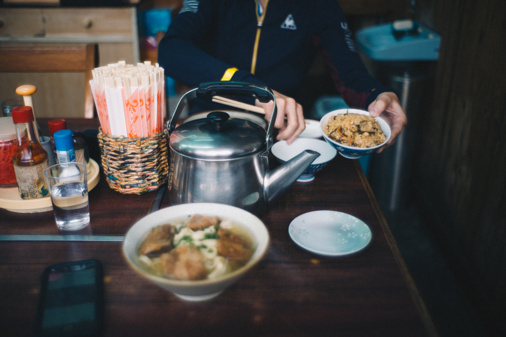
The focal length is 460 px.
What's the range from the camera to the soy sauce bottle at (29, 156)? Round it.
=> About 32 inches.
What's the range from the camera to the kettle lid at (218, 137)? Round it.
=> About 29 inches.
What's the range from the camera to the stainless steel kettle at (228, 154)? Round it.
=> About 29 inches.
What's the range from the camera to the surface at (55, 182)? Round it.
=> About 31 inches.
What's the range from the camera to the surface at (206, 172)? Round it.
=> About 29 inches.
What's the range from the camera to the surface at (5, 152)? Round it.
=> About 33 inches.
